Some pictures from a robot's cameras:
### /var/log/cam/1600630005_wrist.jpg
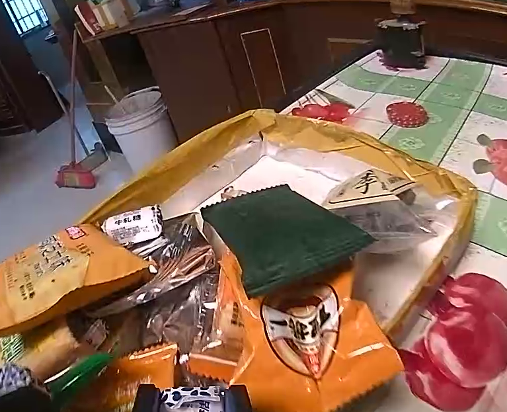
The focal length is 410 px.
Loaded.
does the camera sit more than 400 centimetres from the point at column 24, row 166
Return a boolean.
false

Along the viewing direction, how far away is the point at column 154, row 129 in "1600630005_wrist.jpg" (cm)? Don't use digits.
one hundred eighty-one centimetres

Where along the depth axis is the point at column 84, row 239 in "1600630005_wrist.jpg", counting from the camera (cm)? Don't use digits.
twenty centimetres

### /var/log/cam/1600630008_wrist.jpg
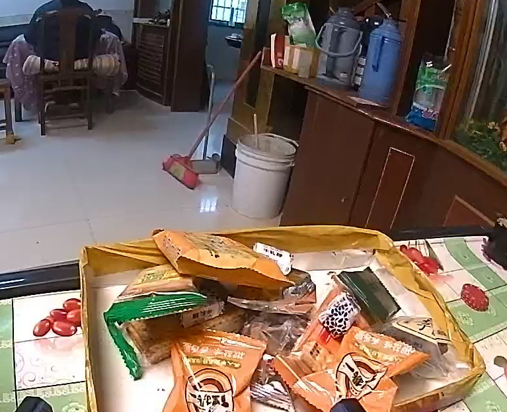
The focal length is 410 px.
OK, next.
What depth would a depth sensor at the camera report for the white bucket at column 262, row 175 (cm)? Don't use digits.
one hundred ninety-eight centimetres

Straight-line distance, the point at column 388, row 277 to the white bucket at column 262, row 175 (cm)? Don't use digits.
one hundred sixty-one centimetres

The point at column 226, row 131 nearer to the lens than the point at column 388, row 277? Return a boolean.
false

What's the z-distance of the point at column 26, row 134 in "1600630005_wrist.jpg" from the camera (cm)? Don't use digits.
three hundred thirty-seven centimetres

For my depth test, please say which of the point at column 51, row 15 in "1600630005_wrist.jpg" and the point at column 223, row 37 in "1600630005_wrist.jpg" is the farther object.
the point at column 51, row 15 in "1600630005_wrist.jpg"

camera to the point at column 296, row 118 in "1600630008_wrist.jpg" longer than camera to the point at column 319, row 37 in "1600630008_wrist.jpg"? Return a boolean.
true

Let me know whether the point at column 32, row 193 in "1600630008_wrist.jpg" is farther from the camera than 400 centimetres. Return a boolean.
false

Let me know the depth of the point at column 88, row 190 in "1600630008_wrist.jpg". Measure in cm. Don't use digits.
two hundred eleven centimetres

